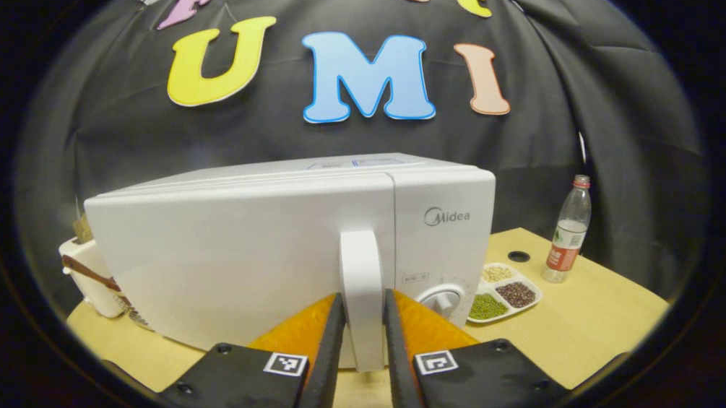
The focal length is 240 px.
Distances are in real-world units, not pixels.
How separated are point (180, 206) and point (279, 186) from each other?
77mm

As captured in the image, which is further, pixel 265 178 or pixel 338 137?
pixel 338 137

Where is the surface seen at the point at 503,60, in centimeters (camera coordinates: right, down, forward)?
(54.2, -60.7, 58.6)

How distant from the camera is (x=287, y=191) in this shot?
130mm

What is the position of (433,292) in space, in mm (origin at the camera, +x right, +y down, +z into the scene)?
(56, 81, 166)

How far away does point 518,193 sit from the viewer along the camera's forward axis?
648mm

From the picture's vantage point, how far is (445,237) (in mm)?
153

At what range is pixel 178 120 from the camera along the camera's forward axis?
1.407 ft

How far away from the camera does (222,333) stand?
15.6cm

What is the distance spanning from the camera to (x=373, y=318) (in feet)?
0.402

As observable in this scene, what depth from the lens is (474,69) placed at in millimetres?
574

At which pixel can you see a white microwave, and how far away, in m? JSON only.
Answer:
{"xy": [245, 250], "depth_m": 0.136}

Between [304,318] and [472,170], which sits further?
[472,170]

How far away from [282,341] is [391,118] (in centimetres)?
58.1

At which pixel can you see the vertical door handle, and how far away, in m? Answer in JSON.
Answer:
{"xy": [361, 265], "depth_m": 0.120}

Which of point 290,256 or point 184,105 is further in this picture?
point 184,105

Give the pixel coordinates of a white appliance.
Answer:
(88, 272)

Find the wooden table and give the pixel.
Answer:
(592, 315)

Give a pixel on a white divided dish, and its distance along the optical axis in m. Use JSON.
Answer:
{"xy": [501, 292], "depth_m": 0.334}

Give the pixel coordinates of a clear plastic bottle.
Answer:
[567,232]

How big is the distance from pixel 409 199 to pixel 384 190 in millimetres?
18

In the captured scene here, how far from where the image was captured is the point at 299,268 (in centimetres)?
14.4

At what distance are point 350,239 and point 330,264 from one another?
28mm
